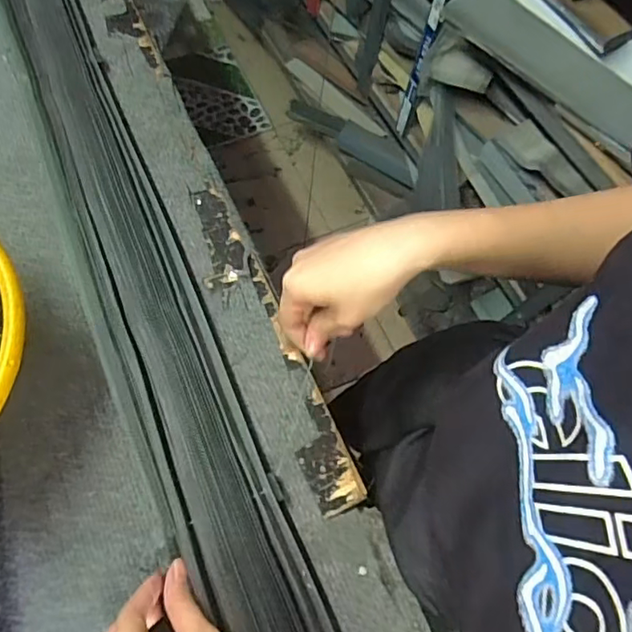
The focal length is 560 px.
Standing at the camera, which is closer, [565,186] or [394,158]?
[565,186]

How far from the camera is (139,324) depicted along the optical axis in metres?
0.44

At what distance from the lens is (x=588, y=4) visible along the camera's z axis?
0.68 metres

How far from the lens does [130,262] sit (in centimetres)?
44.9

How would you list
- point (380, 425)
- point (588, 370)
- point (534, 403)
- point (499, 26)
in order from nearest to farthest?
point (588, 370) < point (534, 403) < point (380, 425) < point (499, 26)

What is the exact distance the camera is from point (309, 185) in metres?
1.82

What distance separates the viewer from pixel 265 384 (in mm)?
446

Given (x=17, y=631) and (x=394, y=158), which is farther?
(x=394, y=158)

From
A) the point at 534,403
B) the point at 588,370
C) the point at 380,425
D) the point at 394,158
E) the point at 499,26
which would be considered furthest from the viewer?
the point at 394,158

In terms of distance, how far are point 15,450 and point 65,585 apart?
10.0 cm

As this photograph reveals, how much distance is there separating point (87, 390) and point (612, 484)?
352mm

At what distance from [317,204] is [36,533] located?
1531 millimetres

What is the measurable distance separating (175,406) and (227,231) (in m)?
0.17

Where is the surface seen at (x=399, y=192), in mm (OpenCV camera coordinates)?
(223, -342, 1543)

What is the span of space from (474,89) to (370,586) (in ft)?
2.64

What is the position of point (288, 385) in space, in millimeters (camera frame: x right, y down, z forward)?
(-23, 53, 447)

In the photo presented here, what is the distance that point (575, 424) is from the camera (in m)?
0.25

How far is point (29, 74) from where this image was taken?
0.54 meters

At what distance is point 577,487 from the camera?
0.24 meters

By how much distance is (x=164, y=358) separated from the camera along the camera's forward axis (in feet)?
1.41

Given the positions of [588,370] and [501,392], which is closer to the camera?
[588,370]

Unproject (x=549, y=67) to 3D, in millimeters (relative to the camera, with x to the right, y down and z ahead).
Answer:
(306, -330, 748)

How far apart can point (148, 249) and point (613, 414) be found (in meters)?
0.36
